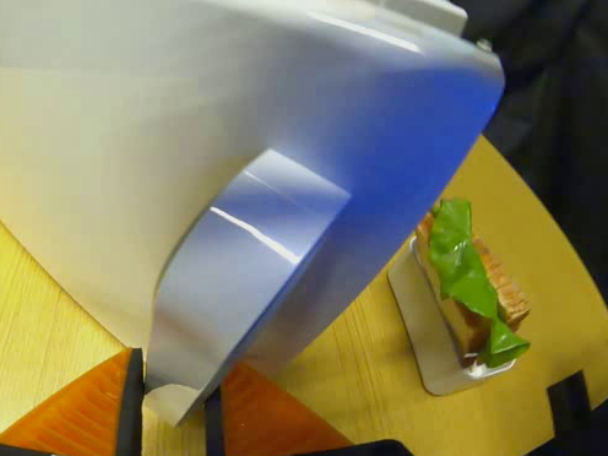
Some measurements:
1. How much further away from here is point (467,422) than point (15,330)? Answer in millimetres. A rough figure will do. Just the number.
63
2. What's the depth of point (488,16) in this frame? Answer in millimetres. A rough figure will do. Just the number.
650
3. Measure how far point (395,239) and point (475,38) are from each other. Answer in millimetres. A rough figure will do. Just the number.
827
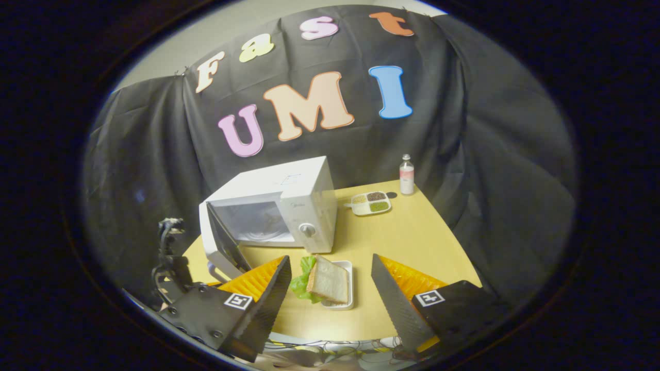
4. What's the depth of point (348,113) in this frame? Answer in millimetres. A rough figure will do. Just the number.
651
5. Measure how far point (247,123) and point (396,221) are from each other. Answer in millimetres. A rough figure will do. Just the number.
844
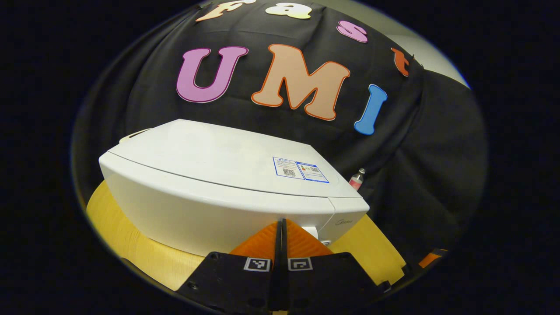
6. What's the depth of point (324,183) in this frame? Answer in millimetres. A rough figure will do. Just the number.
192
7. Measure how far point (219,222) and point (324,183) are from each other. Answer in millimetres. A rough figure will do. Just the number.
149
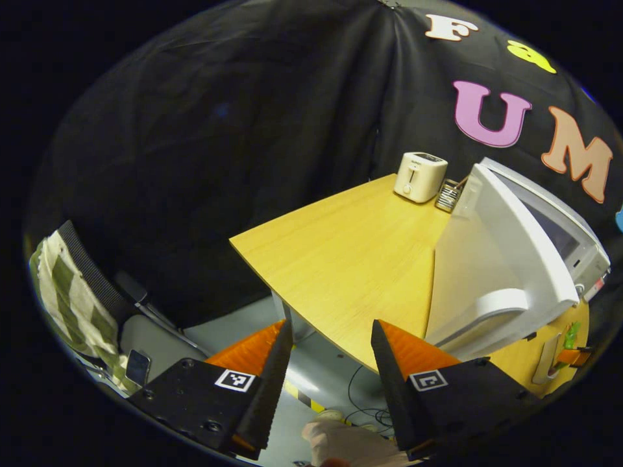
8. What's the depth of point (206,113) in this frame? Answer in millimetres. A rough figure will do. Just the number.
401
9. Measure how far point (494,224) and point (421,124) are from each other. Answer in millimetres. A rough figure will do. Just the number.
763
